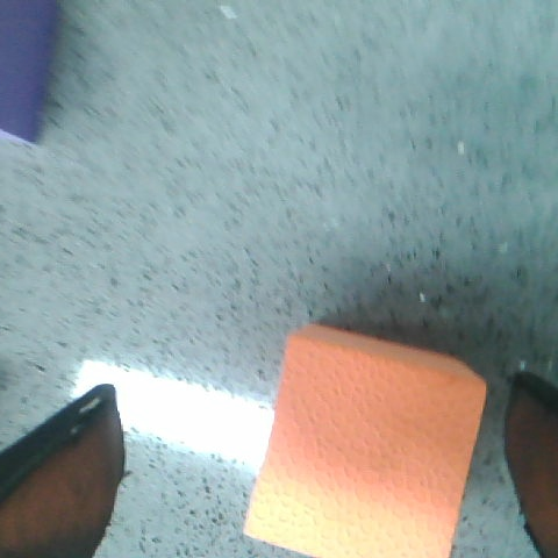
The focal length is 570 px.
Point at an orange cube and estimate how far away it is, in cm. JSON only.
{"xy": [364, 473], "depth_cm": 16.2}
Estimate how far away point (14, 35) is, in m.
0.213
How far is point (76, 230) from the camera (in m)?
0.240
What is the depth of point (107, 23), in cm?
24.0
